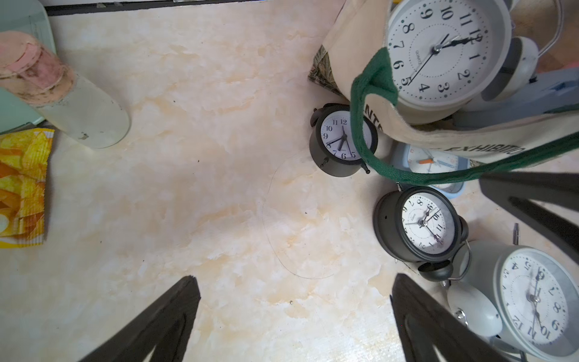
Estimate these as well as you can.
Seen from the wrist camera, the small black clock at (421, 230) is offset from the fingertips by 15.2 centimeters to the right.
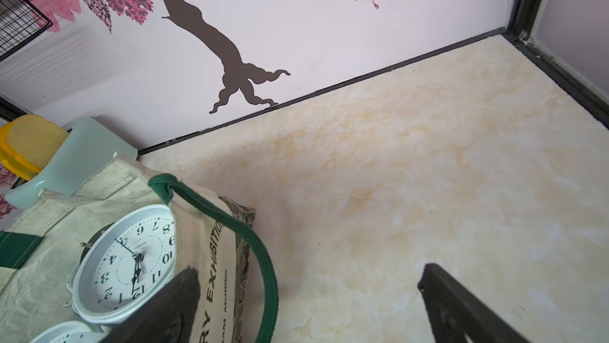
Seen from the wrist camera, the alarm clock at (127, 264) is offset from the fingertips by 18.3 centimeters to the left.
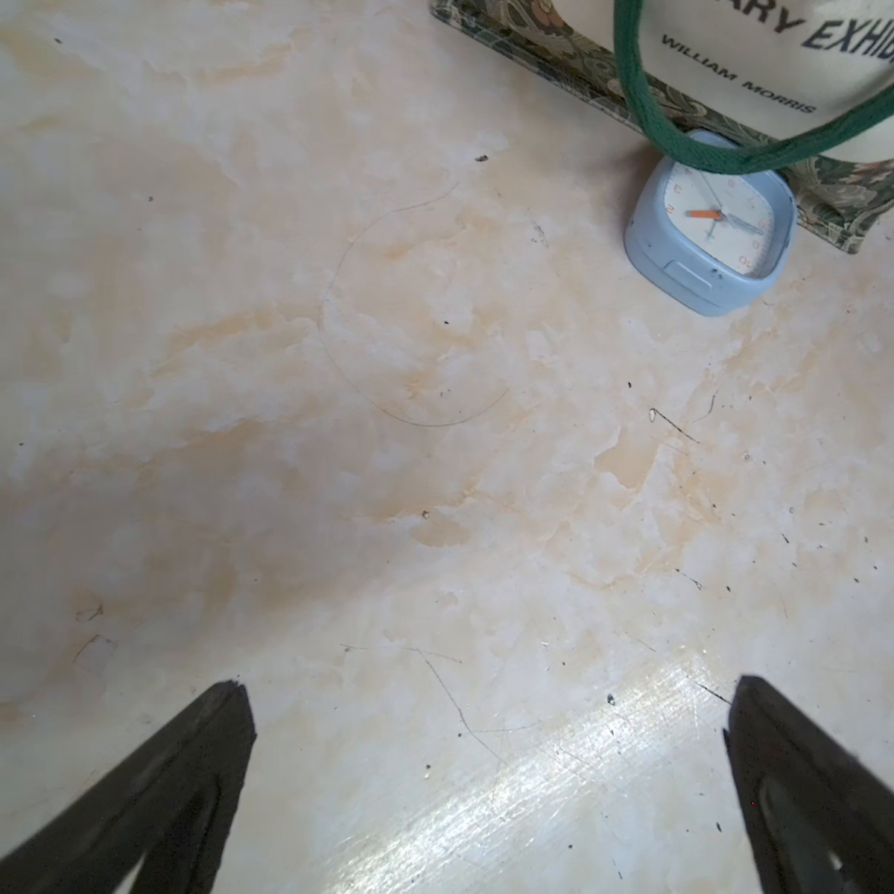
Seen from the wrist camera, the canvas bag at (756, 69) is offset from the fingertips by 13.4 centimeters to the right.
